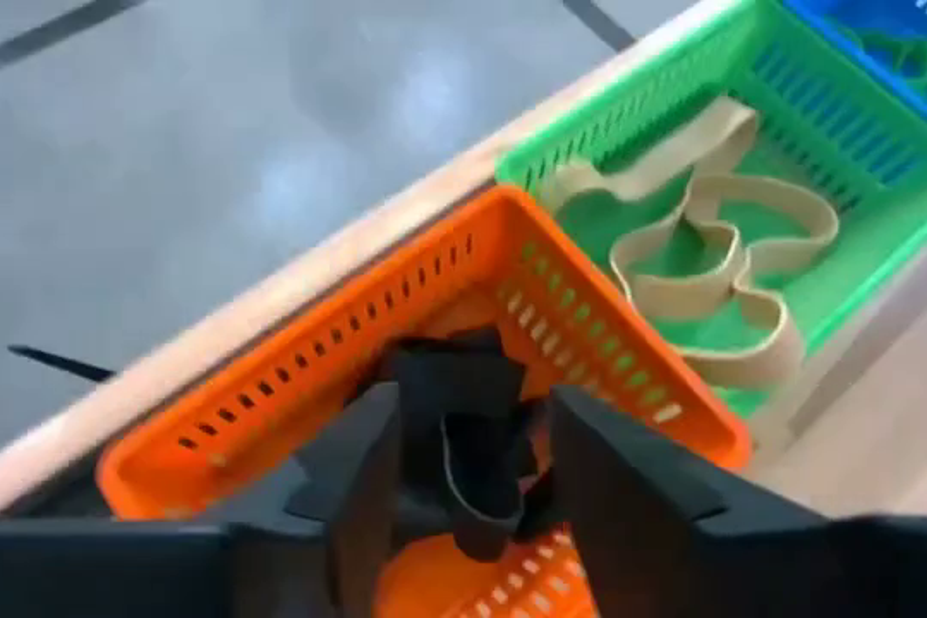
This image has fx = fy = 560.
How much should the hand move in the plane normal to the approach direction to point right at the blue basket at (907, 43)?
right 23.3 cm, up 8.9 cm
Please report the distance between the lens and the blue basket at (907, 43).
28.1 cm
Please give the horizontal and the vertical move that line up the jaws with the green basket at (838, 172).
right 16.7 cm, up 3.1 cm
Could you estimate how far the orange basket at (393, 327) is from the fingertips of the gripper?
9.5 cm
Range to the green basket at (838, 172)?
23.8 cm
